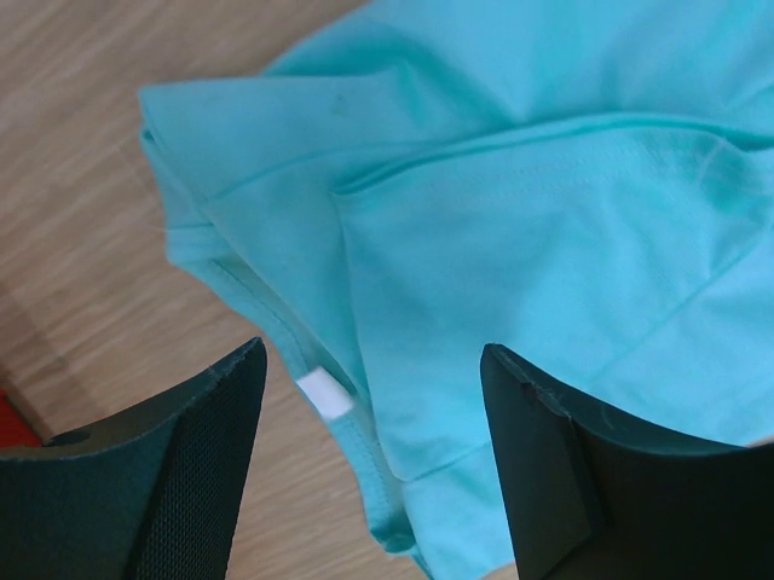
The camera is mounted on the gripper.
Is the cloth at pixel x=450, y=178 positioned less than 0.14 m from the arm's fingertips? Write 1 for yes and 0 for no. 1
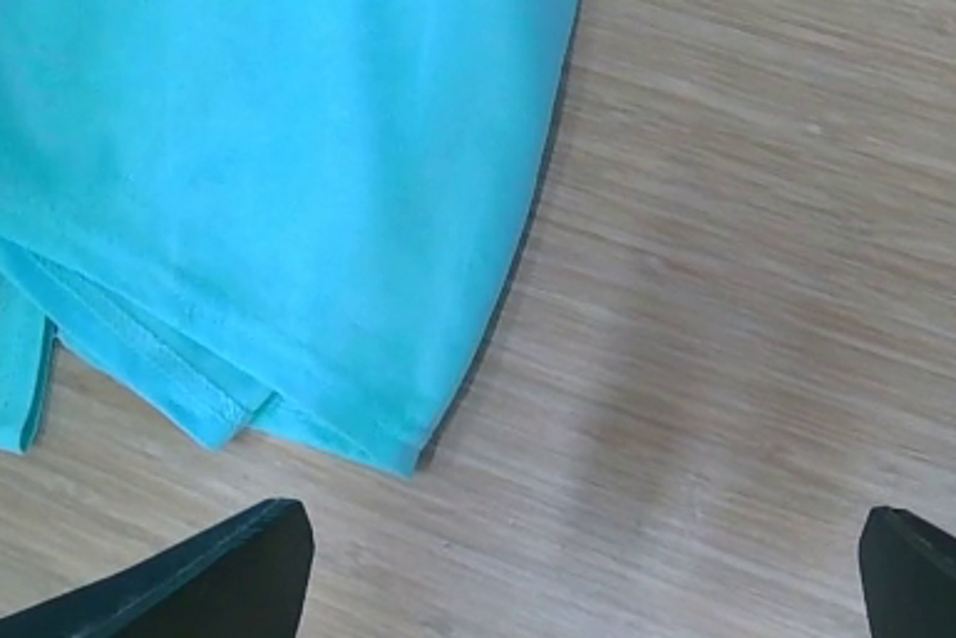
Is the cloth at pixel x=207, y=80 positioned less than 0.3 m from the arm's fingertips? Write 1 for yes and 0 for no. 1
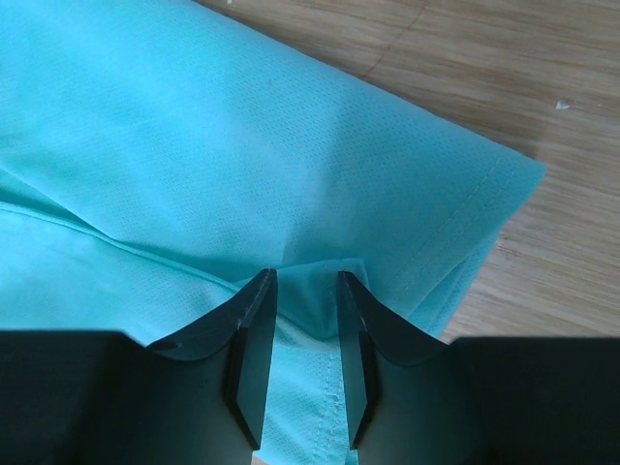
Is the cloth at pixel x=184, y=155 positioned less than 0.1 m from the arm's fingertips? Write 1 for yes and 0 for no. 1
